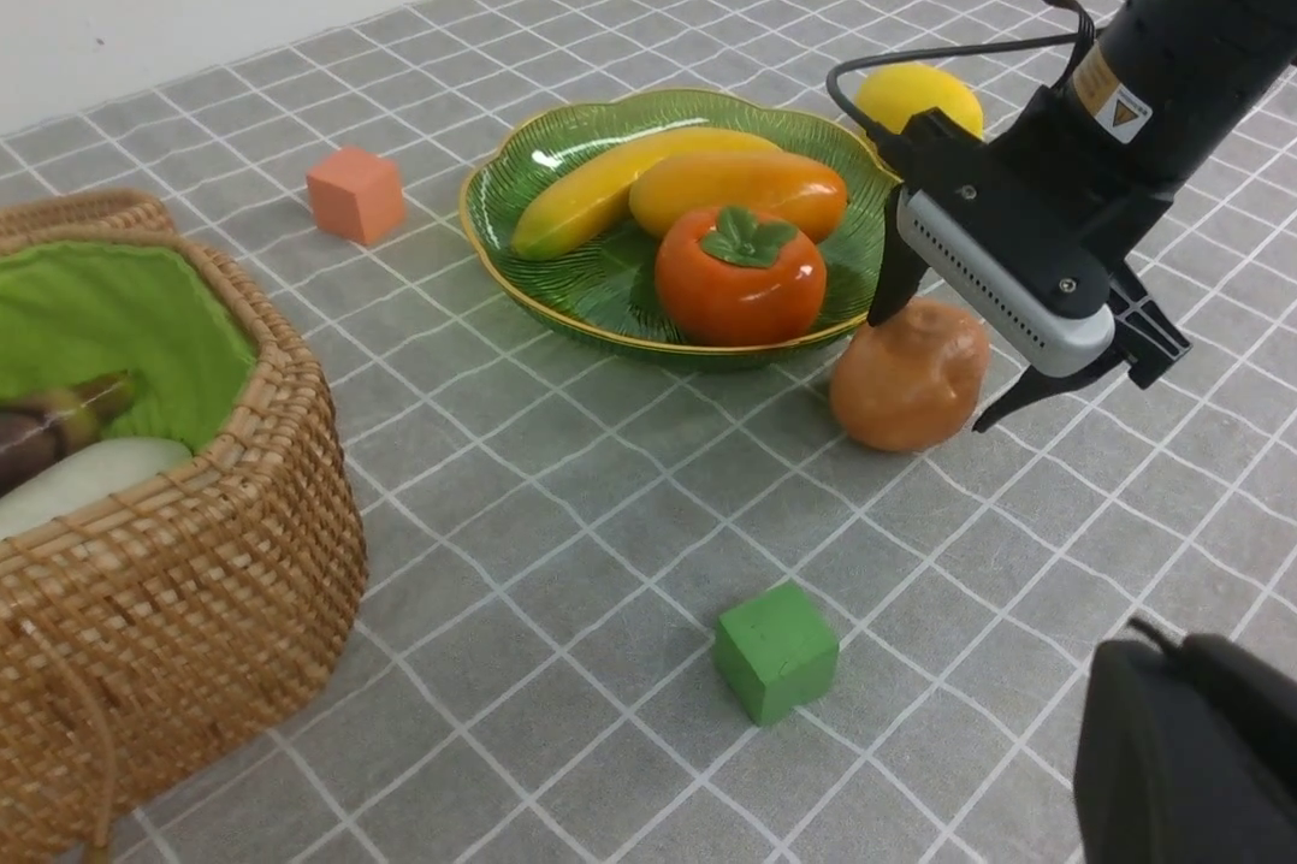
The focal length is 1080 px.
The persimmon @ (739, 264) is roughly 8 centimetres across.
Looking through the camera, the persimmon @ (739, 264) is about 52 centimetres away.
